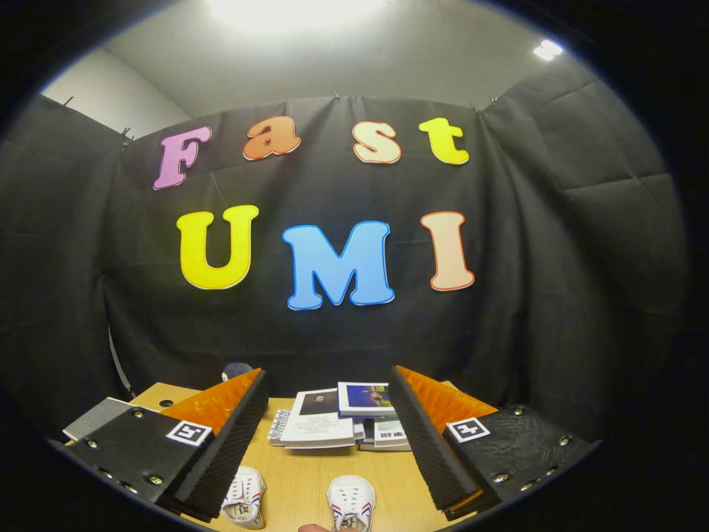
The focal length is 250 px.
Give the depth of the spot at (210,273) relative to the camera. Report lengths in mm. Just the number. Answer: 779
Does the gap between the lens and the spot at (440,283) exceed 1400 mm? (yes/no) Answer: no
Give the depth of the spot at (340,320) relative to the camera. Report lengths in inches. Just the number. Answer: 31.1
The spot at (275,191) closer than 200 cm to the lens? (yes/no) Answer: yes
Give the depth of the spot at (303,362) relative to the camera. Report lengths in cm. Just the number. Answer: 77.2
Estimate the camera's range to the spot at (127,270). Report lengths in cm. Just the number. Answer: 74.8
